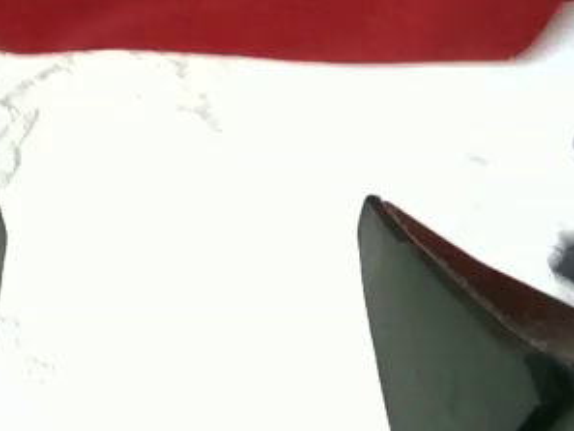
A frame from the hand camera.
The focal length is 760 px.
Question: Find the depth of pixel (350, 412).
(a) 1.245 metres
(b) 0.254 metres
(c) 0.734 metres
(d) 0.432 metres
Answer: d

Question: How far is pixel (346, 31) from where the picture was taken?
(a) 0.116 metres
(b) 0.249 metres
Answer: b

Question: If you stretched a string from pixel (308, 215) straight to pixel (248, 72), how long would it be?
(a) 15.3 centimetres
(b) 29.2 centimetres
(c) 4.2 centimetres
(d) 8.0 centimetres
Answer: d

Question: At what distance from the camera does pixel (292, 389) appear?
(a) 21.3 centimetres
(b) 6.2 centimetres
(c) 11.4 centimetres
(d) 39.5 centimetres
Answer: d

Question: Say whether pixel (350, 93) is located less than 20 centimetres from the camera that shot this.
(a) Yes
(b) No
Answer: b

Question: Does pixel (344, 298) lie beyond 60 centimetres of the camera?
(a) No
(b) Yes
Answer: a

